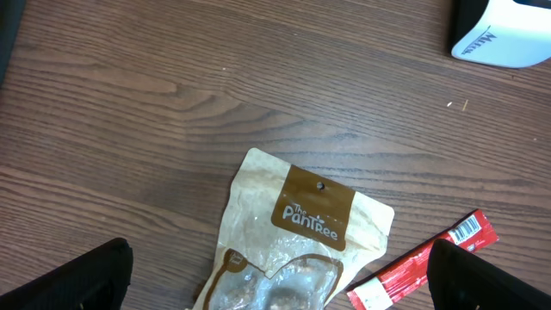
[request] Depth of the surface at (399, 285) from the viewer?
[reply] 265 mm
[request] What's the distance to the surface at (136, 104) from the camera position?
[reply] 280 mm
[request] What's the as-the-crow-flies distance from the surface at (399, 285) to the surface at (488, 212)?
[reply] 120 mm
